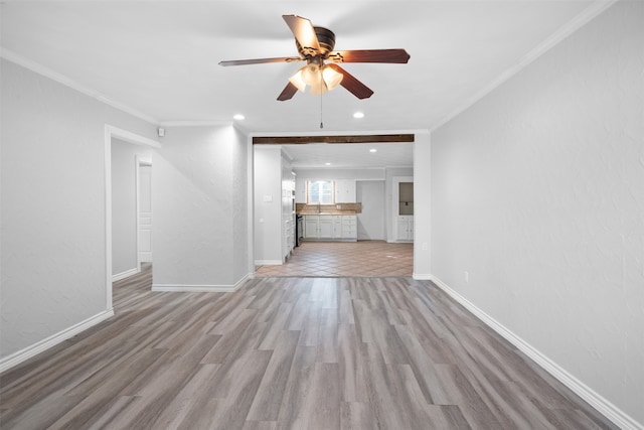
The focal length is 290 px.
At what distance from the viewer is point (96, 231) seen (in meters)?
3.11

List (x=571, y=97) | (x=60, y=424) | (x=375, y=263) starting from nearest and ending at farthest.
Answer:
(x=60, y=424)
(x=571, y=97)
(x=375, y=263)

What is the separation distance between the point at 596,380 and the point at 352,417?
1.50m

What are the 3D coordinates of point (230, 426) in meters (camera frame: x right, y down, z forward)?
(-0.51, 1.18, 1.64)

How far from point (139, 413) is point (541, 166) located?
320cm

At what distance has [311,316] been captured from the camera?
3.27 metres

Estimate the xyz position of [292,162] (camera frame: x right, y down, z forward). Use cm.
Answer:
(-86, -151, 849)

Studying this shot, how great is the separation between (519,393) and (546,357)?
0.48m

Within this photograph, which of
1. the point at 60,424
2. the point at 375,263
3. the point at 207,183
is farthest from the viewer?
the point at 375,263

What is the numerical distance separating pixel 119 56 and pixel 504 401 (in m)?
3.72

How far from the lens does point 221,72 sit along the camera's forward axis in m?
2.61

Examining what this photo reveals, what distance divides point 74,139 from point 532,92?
4126mm

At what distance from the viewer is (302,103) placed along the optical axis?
3.43 meters

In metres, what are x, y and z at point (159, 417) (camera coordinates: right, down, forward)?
(-0.95, 1.18, 1.72)

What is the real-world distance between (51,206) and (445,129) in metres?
4.57

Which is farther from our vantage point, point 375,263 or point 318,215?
point 318,215

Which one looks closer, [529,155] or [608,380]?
[608,380]

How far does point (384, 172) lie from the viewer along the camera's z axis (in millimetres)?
9594

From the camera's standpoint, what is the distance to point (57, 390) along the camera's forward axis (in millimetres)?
1993

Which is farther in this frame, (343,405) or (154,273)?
(154,273)

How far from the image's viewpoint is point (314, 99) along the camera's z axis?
10.9ft

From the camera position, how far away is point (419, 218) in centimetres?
480

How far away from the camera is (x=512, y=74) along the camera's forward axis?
2.58 m
